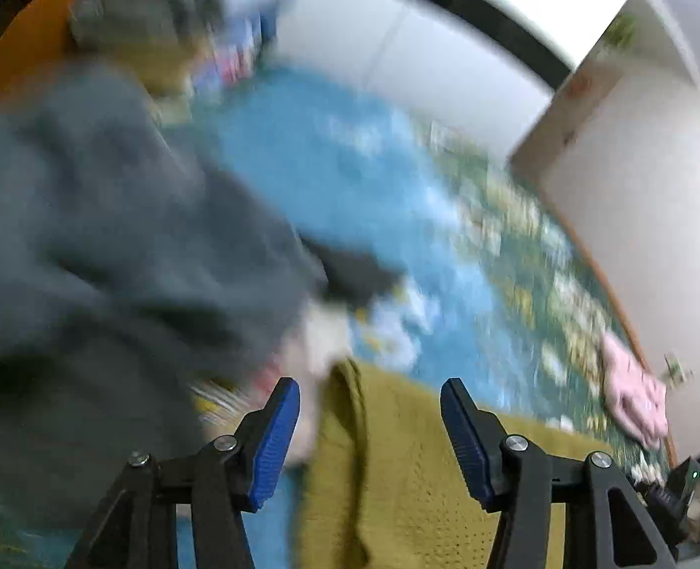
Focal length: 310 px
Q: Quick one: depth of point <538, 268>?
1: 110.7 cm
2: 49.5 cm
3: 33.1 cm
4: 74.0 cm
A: 4
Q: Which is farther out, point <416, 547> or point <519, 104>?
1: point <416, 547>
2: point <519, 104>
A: 2
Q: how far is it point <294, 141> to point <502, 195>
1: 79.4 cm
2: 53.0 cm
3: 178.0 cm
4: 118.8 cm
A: 1
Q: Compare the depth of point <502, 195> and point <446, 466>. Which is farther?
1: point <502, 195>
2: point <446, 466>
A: 1
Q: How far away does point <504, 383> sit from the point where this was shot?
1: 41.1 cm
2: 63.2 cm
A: 1
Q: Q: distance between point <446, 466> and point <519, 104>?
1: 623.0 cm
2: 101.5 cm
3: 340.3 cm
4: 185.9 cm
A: 4
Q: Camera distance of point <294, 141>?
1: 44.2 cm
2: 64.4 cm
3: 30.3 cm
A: 2
